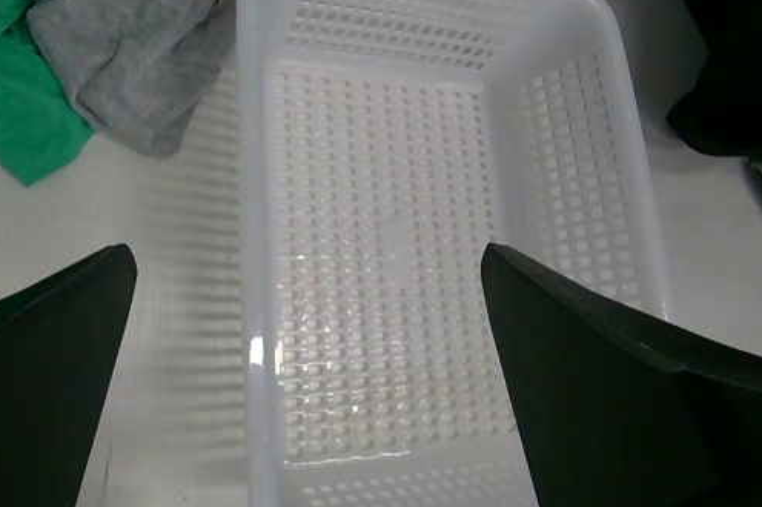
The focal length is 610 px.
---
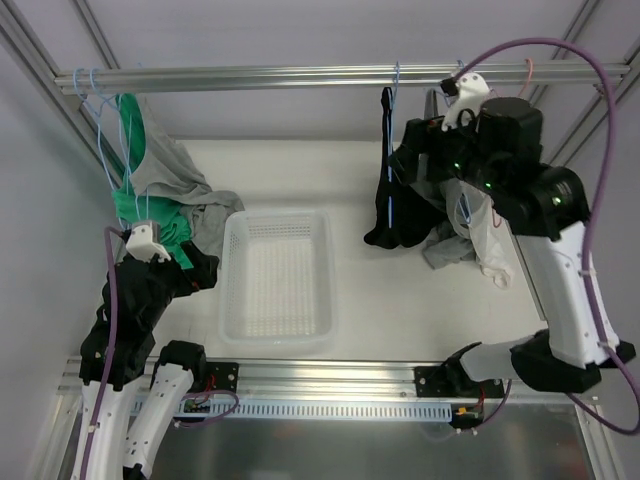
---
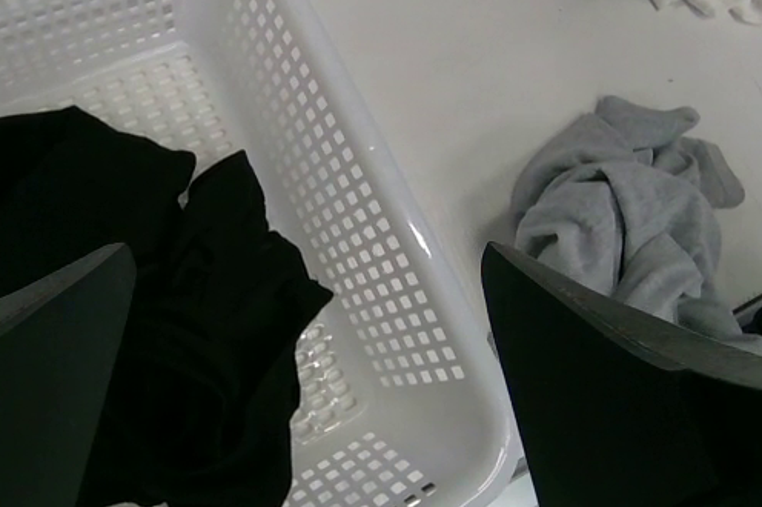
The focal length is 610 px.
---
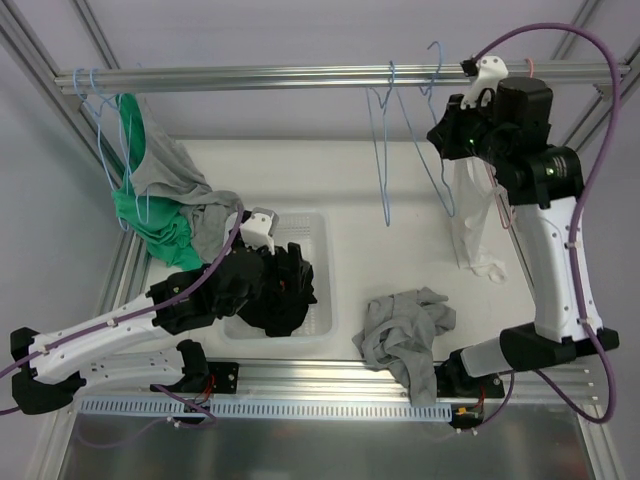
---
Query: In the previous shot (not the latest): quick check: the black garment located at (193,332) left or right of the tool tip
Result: Left, judging by the image.
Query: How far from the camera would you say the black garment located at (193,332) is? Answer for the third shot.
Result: The camera is 11.1 inches from the black garment located at (193,332).
